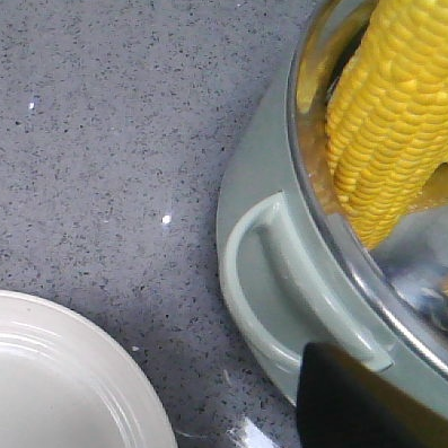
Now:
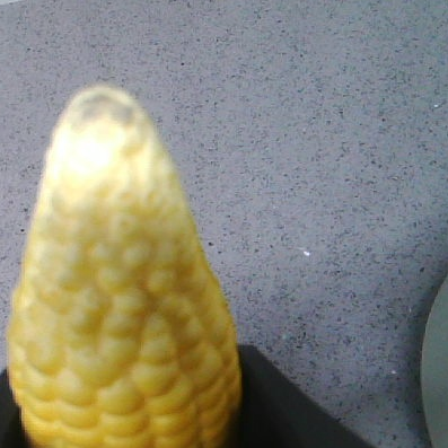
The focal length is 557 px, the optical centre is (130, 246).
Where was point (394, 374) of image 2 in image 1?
[196, 242]
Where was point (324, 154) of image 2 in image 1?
[135, 42]
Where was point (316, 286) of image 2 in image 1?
[125, 164]
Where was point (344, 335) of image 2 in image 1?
[150, 209]
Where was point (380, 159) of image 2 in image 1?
[188, 49]
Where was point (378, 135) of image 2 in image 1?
[186, 28]
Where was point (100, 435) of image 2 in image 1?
moved
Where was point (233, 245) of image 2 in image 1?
[41, 125]
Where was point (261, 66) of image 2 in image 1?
out of view
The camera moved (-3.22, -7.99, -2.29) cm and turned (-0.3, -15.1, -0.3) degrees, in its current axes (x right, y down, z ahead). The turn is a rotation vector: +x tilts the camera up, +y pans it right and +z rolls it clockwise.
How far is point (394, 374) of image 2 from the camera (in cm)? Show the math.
In image 1: (196, 242)
Lens distortion: small
Without the rotation = (196, 242) rotated by (0.3, 15.1, 0.3) degrees = (353, 239)
Shift in y = 239 - 374 = -135 px
Pixels from centre = 239 - 246 = -7 px
Depth = (focal length · move down - pixels from centre · move ahead) / shift = (557 · (-7.99) - (-7) · (-2.29)) / (-135) = (-4450.43 - 16.03) / (-135) = -4466.46 / (-135) = 33.1 cm
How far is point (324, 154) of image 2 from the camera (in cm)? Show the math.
In image 1: (135, 42)
Lens distortion: small
Without the rotation = (135, 42) rotated by (0.3, 15.1, 0.3) degrees = (287, 31)
Shift in y = 31 - 154 = -123 px
Pixels from centre = 31 - 246 = -215 px
Depth = (focal length · move down - pixels from centre · move ahead) / shift = (557 · (-7.99) - (-215) · (-2.29)) / (-123) = (-4450.43 - 492.35) / (-123) = -4942.78 / (-123) = 40.2 cm
